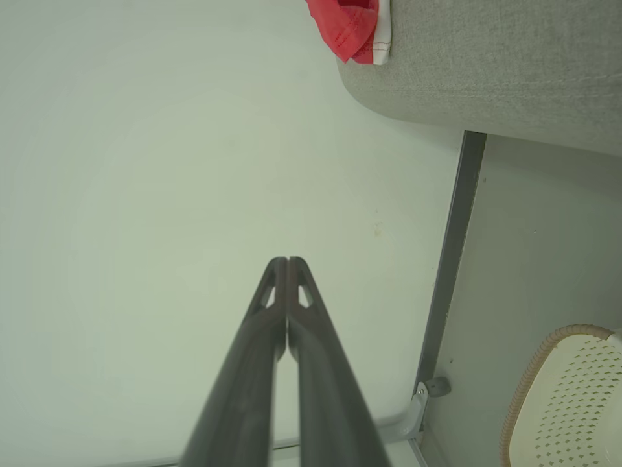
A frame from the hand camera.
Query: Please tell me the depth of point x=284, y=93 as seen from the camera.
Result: It's 0.544 metres away.
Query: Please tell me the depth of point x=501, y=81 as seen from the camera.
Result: It's 0.191 metres away.
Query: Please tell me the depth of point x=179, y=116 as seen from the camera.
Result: It's 0.526 metres away.
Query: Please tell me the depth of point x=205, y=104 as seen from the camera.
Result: It's 0.526 metres away.
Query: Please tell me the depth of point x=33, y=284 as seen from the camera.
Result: It's 0.571 metres away.
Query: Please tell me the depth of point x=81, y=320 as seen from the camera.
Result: It's 0.621 metres away.
